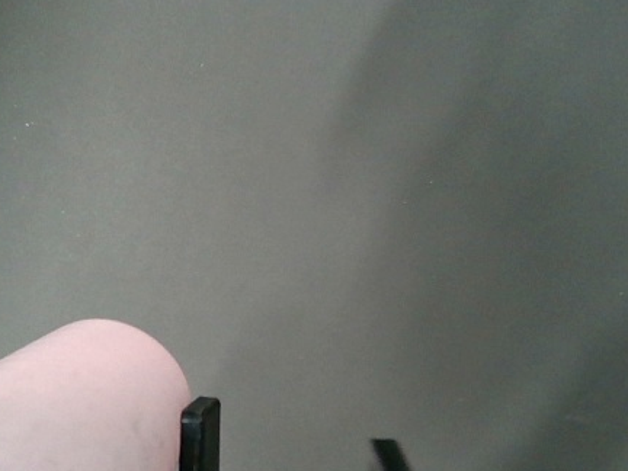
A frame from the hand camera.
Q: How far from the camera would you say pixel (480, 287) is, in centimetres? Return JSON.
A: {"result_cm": 52.7}
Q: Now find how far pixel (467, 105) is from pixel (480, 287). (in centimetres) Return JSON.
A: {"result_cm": 16.4}
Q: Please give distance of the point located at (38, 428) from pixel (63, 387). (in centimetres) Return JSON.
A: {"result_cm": 1.7}
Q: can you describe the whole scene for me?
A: a plain dark grey surface fills most of the view, with a few tiny light specks and some soft shadows on it. a smooth, rounded pale pink object pokes in at the lower left. two black gripper fingertips show along the bottom edge, one of them right next to the pink object.
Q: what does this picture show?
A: it's a close view of a grey surface with a rounded pale pink object in the lower left corner and black gripper tips at the bottom.
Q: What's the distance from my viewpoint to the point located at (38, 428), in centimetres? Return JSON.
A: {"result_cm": 12.2}
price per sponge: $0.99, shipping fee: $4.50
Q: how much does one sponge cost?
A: $0.99
